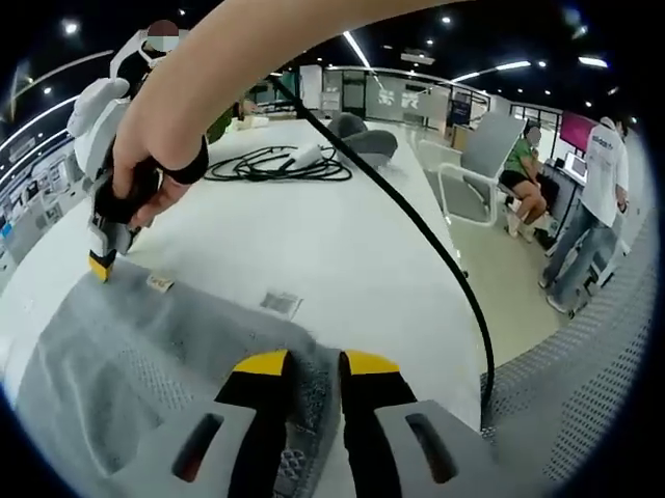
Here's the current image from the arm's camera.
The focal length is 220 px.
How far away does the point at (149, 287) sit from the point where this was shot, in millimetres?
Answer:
Depth: 158 mm.
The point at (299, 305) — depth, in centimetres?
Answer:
About 15.5 cm from the camera.
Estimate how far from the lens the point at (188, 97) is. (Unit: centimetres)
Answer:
Around 6.4 cm.
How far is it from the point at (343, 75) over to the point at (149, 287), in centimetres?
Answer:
That's roughly 657.0 cm.
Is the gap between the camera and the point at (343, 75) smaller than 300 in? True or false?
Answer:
True.
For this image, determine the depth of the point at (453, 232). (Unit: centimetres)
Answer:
Approximately 165.9 cm.
